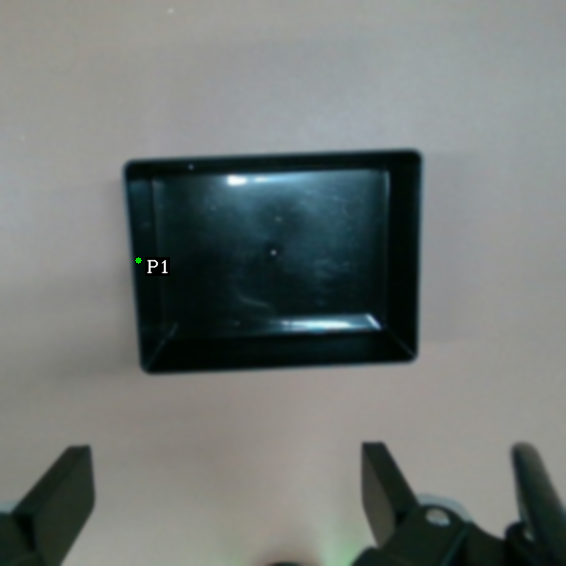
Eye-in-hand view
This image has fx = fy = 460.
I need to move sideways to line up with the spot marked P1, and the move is 122mm to the left.
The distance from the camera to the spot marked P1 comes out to 522mm.
